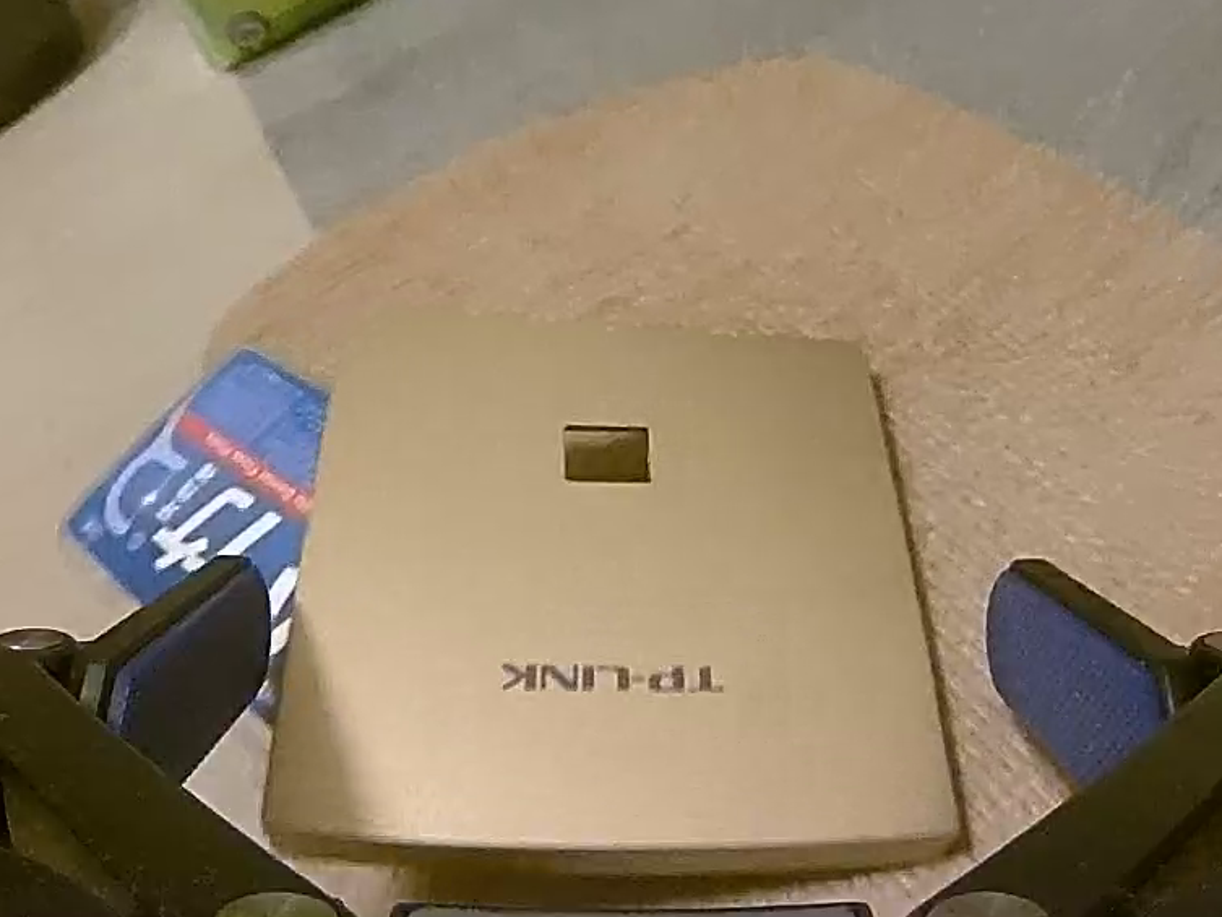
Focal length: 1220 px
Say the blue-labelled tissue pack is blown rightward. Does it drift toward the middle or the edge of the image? The middle.
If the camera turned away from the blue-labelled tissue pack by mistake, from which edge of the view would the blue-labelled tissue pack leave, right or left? Left.
